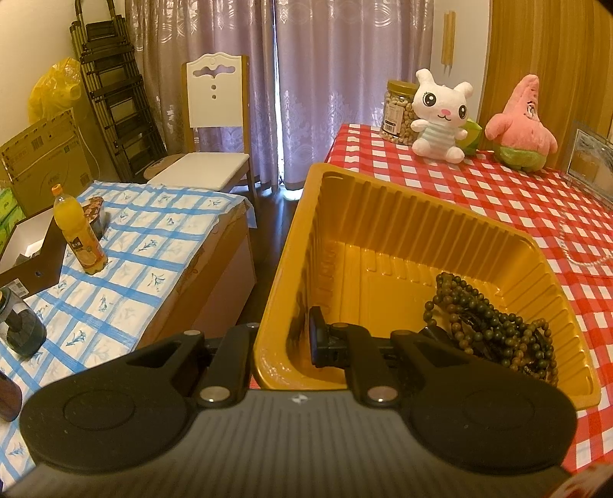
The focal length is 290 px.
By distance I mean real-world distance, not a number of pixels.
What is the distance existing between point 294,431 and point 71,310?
31.25 inches

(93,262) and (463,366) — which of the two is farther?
(93,262)

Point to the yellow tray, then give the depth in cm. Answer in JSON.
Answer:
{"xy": [384, 214], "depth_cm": 25.4}

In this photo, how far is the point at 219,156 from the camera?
4.516 feet

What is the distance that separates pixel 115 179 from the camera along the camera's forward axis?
1522mm

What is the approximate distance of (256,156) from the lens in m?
1.667

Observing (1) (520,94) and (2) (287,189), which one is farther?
(2) (287,189)

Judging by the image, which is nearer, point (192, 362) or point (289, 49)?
point (192, 362)

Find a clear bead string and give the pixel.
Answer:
(585, 245)

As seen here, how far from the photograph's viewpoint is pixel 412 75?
124.2cm

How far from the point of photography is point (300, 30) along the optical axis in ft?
3.959

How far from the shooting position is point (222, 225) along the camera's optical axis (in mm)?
864

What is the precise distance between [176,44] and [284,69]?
748mm

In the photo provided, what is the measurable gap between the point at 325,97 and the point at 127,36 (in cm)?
150.8

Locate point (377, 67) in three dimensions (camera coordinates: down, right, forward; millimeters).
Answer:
(-915, 410, 1254)

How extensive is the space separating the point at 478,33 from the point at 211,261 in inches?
40.32

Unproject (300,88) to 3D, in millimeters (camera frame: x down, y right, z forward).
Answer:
(-844, 5, 1413)

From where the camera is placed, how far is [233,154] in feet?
4.559

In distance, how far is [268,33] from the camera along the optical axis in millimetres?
1213
